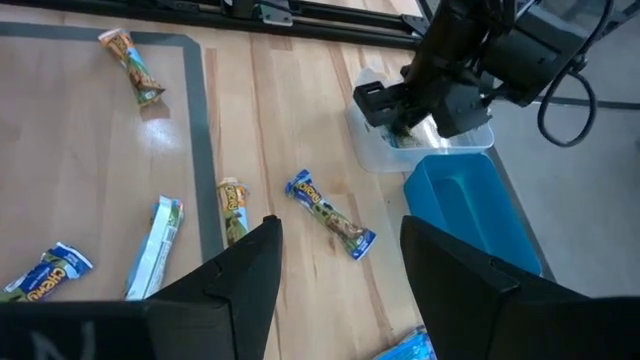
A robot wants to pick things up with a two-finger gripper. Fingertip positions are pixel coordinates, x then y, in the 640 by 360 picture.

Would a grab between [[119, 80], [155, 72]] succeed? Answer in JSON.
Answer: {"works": true}

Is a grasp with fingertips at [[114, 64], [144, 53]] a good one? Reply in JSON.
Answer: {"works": true}

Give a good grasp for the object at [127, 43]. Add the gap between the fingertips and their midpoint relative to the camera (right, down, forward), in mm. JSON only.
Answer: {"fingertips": [[118, 73], [150, 64]], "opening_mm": 43, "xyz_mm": [-251, -150, 440]}

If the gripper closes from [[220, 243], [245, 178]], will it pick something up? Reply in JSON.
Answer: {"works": true}

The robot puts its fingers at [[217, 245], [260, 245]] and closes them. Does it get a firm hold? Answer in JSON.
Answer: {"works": false, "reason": "slips"}

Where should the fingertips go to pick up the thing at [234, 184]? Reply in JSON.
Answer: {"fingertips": [[211, 207], [253, 210]]}

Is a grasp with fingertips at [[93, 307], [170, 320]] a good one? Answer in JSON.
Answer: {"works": false, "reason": "misses"}

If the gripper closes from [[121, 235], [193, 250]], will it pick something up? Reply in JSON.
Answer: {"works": true}

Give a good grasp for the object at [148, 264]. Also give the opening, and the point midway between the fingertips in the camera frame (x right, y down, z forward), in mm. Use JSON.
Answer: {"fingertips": [[130, 239], [182, 248]], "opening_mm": 54, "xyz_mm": [-176, 71, 353]}

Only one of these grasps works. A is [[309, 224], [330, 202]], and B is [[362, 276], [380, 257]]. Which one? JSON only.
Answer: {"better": "A", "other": "misses"}

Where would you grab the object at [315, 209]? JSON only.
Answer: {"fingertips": [[301, 219], [341, 207]]}

